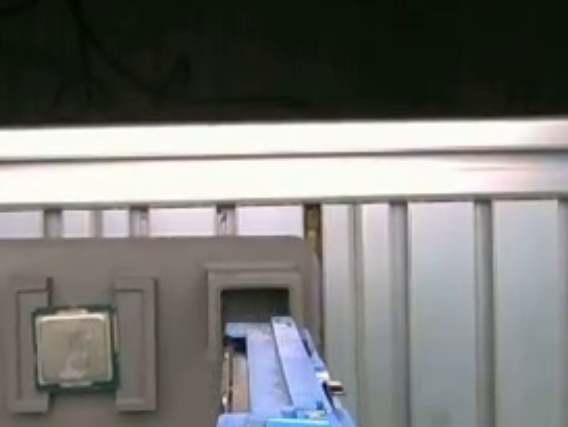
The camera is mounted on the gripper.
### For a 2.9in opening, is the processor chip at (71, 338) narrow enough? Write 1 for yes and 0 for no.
1

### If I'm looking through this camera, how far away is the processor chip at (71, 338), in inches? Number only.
14.1

